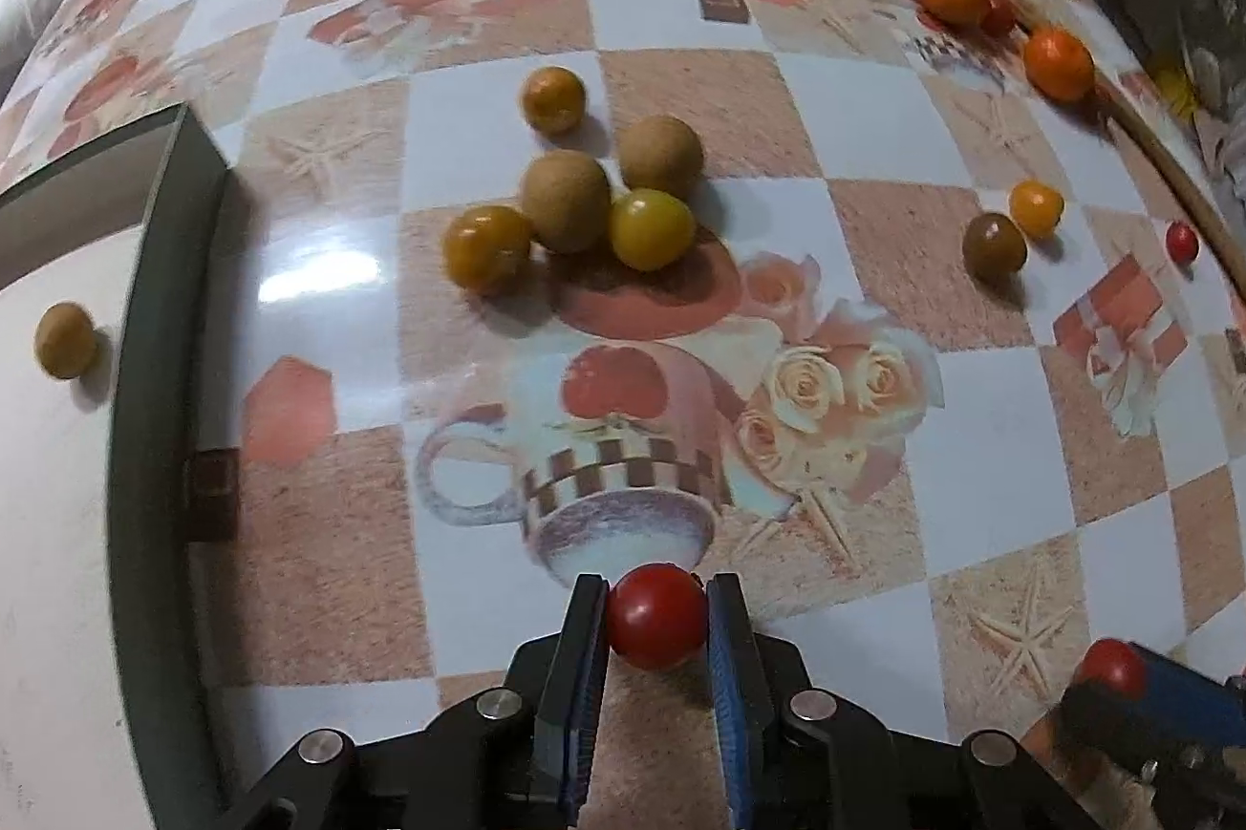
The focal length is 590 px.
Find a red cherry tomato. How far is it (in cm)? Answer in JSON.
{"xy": [655, 614], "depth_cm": 11.0}
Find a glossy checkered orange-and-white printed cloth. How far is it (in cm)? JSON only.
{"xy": [986, 417], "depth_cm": 16.2}
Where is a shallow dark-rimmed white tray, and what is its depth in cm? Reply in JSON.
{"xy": [166, 381], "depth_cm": 11.9}
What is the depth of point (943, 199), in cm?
17.9
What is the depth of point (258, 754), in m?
0.114
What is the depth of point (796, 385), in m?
0.155
